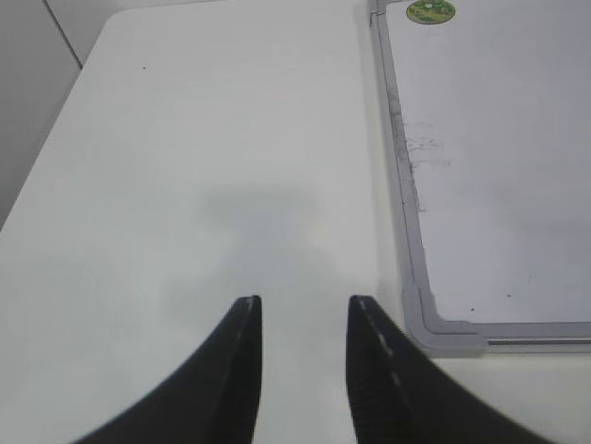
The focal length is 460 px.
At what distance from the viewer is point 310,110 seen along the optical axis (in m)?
0.472

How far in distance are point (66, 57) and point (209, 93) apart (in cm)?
19.3

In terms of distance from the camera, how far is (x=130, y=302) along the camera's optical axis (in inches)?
13.93

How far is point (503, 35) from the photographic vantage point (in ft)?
1.635

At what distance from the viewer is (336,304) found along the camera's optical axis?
336 mm

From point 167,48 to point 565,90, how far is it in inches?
17.42

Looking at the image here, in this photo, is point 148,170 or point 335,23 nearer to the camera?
point 148,170

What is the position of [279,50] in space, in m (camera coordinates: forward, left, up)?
(0.542, 0.019, 0.203)

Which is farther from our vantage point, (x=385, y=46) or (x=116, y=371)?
(x=385, y=46)

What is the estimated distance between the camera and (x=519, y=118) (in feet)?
1.375

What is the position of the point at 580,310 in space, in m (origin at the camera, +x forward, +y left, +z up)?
(0.308, -0.187, -0.058)

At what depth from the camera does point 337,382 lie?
0.990 feet

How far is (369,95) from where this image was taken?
0.477 metres

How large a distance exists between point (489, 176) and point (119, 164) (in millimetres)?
339

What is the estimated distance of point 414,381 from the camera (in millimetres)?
80

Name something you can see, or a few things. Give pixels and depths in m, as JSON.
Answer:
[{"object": "table", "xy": [201, 166], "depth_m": 0.438}]

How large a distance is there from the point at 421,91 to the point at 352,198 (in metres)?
0.148
